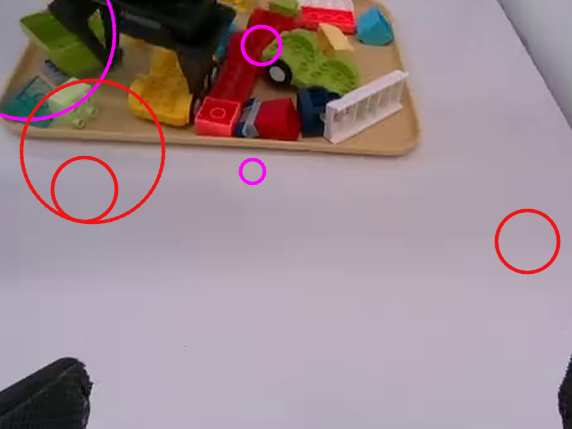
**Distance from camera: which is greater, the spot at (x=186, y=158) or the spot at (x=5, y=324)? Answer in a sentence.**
The spot at (x=186, y=158) is further away.

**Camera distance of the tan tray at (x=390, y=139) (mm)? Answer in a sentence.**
The tan tray at (x=390, y=139) sits about 471 mm away.

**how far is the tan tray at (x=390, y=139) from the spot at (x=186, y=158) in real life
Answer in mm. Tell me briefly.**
Roughly 190 mm in a straight line.

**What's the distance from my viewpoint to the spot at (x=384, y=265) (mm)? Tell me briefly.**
Close to 388 mm.

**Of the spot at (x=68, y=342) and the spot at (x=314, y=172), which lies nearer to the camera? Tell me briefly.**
The spot at (x=68, y=342), I think.

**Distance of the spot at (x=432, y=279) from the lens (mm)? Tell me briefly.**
Somewhere near 384 mm.

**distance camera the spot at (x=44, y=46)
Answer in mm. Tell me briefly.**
445 mm or so.

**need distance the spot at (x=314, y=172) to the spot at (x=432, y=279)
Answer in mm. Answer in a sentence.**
They're about 138 mm apart.

